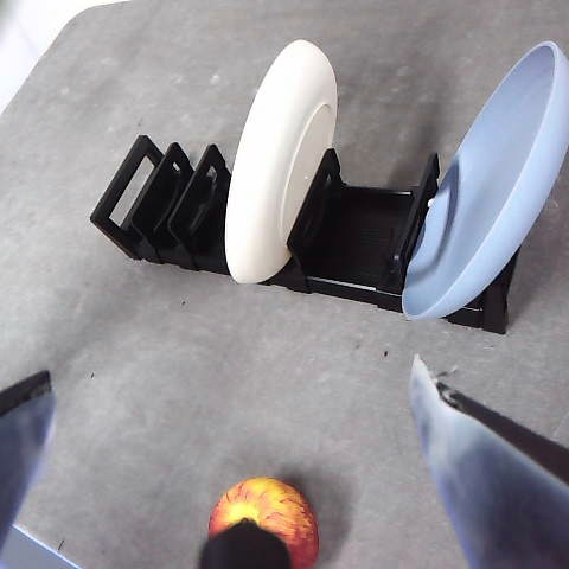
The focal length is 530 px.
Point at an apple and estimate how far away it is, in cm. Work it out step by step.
Location: (268, 503)
Opposite edges: (221, 499), (317, 536)
Size in the image = √((317 - 221)² + (536 - 499)²) = 103 px
Real size ≈ 6.9 cm
Distance = focal length × real size / size in the image = 530 × 6.9 / 103 = 35.5 cm
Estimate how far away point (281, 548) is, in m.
0.341
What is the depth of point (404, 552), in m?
0.369
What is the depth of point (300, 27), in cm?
71.2
